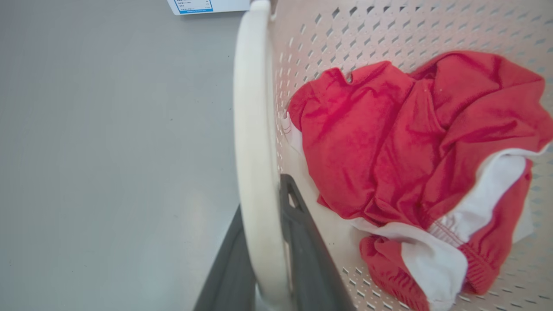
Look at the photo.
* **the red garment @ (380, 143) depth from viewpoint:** 19.6 cm
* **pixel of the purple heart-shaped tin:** not visible
